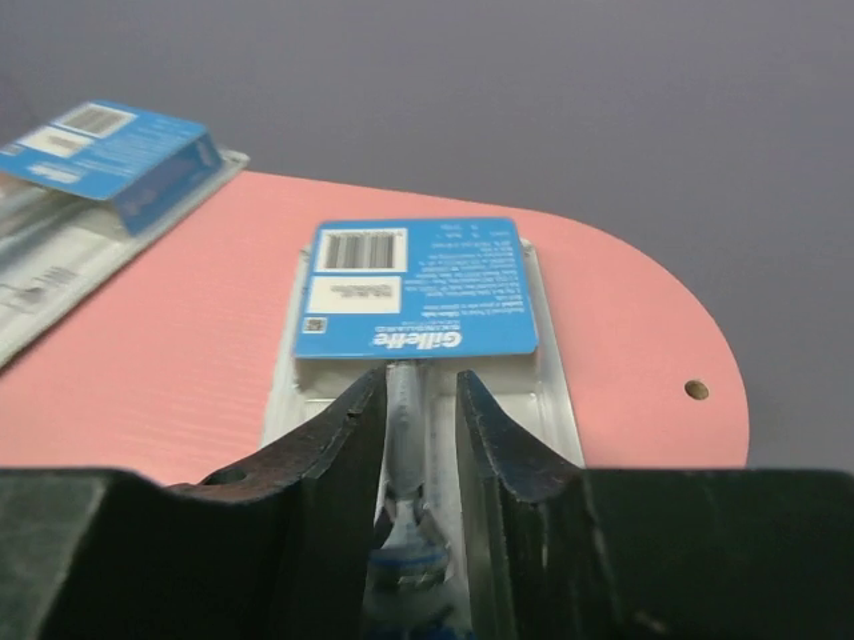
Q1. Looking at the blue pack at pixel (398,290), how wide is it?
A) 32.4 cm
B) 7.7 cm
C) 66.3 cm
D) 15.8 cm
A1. B

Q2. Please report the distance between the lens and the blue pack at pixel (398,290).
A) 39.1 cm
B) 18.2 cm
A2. B

